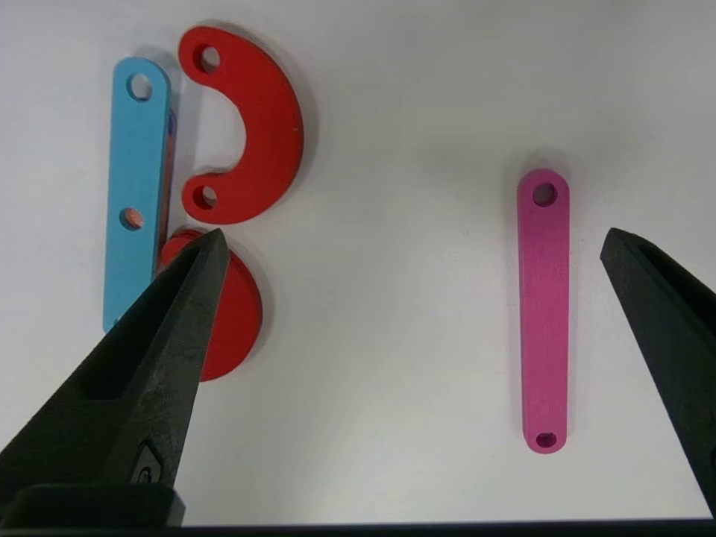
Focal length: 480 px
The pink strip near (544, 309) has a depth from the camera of 18.9cm.
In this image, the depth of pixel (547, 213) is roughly 17.5cm.
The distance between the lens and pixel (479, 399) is 21.6cm.
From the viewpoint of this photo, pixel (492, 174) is 17.9cm away.
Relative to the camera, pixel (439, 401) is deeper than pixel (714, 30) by 6.7cm.
